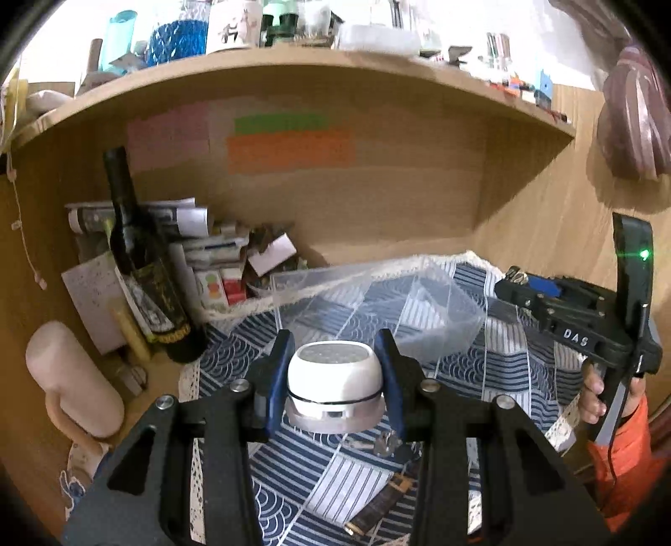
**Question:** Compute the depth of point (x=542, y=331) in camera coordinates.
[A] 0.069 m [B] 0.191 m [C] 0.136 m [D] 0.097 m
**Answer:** C

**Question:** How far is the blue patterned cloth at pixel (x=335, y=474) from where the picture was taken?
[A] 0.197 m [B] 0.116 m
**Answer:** A

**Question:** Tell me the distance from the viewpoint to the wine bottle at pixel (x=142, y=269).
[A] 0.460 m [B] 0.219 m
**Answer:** B

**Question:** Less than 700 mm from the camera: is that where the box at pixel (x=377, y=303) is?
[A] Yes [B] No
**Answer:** A

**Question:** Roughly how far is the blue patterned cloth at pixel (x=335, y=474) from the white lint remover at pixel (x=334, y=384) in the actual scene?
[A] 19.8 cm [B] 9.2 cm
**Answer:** A

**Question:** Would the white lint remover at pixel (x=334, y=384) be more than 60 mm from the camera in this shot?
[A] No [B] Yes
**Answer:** B

